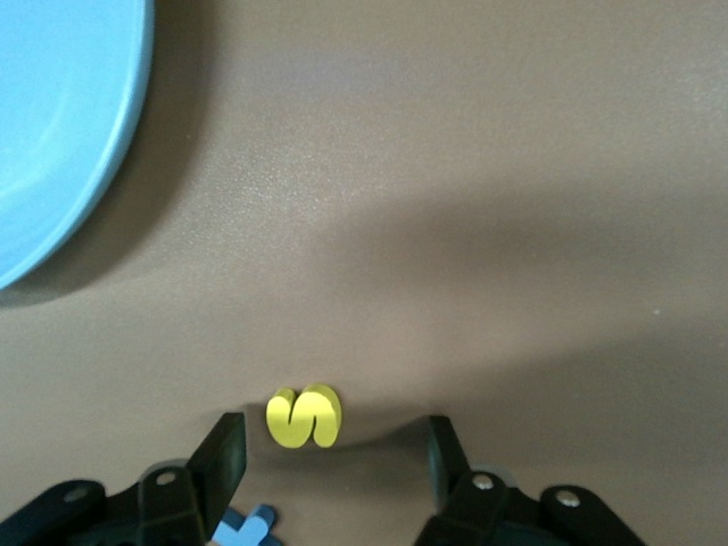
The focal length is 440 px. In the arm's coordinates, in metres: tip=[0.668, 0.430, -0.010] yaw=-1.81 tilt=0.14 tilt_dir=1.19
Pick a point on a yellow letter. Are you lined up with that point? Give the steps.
Yellow letter: pixel (291, 418)
Spot straight below the gripper: (337, 435)
Offset right in the image: about -0.012 m
Offset up in the image: about 0.014 m
Image right, in the arm's axes = (cos(yaw), sin(yaw)) = (cos(-1.81), sin(-1.81)) = (-0.237, -0.972)
Image up, in the arm's axes = (-sin(yaw), cos(yaw)) = (0.972, -0.237)
Move = offset right * image right + offset up * image up = -0.012 * (-0.237, -0.972) + 0.014 * (0.972, -0.237) = (0.016, 0.008) m
Goal = tip + move = (0.668, 0.430) + (0.016, 0.008) = (0.684, 0.438) m
Length of the move = sqrt(0.016^2 + 0.008^2) = 0.018 m
Lined up (within 0.02 m)? 0.018 < 0.02, so yes
